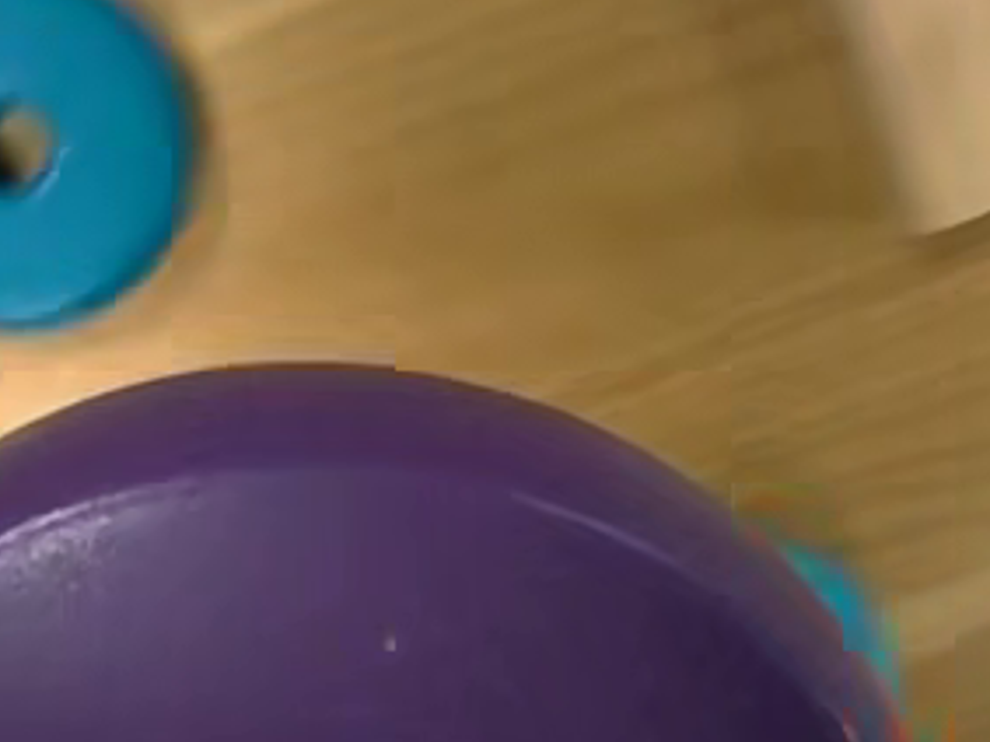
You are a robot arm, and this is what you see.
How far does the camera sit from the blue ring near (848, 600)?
26.4 cm
